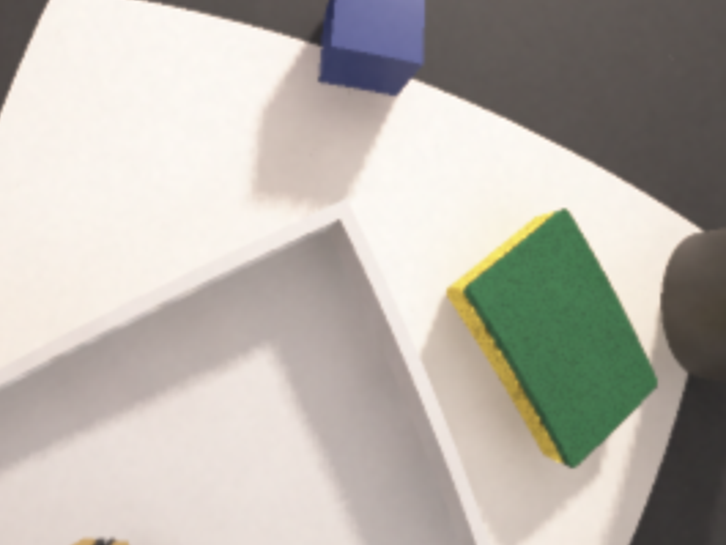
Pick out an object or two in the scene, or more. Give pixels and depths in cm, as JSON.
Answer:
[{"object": "tray", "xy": [231, 513], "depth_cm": 19.6}, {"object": "sponge", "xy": [557, 335], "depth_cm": 20.8}]

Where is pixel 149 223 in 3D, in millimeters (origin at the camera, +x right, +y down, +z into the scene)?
(-79, -20, 200)

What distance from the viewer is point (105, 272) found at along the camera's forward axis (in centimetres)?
19.5

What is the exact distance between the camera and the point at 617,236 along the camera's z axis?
246 mm

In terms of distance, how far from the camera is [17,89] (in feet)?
0.628

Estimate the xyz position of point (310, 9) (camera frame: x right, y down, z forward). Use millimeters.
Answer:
(-17, -113, 223)

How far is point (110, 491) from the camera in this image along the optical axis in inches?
7.33

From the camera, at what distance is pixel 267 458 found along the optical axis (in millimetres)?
201

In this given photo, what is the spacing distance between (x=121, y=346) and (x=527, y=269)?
154mm

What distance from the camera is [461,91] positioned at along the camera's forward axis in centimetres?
23.5

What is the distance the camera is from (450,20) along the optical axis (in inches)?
9.33

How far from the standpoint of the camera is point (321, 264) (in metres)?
0.211
